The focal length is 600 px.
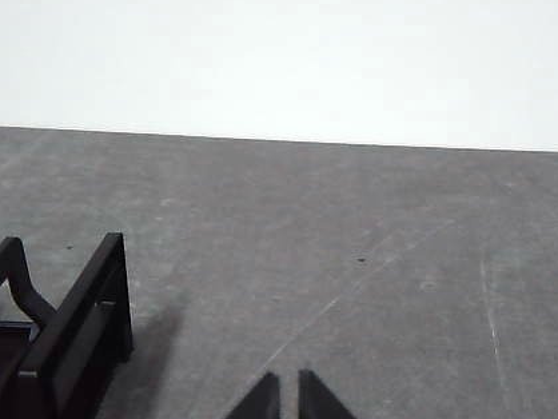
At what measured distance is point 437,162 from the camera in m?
0.690

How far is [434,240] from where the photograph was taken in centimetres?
50.6

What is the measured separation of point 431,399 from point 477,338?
0.072 m

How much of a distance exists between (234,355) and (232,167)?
0.319 meters

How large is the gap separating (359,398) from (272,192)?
0.293m

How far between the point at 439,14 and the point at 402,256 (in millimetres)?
337

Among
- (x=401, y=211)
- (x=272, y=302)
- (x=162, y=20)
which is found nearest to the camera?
(x=272, y=302)

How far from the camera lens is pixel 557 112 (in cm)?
72.4

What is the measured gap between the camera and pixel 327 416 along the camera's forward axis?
9.6 centimetres

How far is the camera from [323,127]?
0.734m

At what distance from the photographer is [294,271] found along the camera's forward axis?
0.448 meters

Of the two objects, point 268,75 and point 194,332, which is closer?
point 194,332

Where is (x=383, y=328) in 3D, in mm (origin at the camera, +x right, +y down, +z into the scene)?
(68, 77, 385)

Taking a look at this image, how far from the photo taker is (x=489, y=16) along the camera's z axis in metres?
0.683

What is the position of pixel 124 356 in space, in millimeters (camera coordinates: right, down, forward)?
(-88, 84, 341)

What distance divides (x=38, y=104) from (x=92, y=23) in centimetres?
12.0

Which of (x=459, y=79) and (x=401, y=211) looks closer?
(x=401, y=211)

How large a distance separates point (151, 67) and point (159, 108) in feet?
0.157

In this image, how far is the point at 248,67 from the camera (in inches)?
27.87

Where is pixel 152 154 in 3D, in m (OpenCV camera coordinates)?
(-0.139, -0.061, 0.672)

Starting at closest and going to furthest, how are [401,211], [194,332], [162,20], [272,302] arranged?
[194,332] < [272,302] < [401,211] < [162,20]

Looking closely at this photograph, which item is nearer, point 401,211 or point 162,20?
point 401,211

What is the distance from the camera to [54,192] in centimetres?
56.1
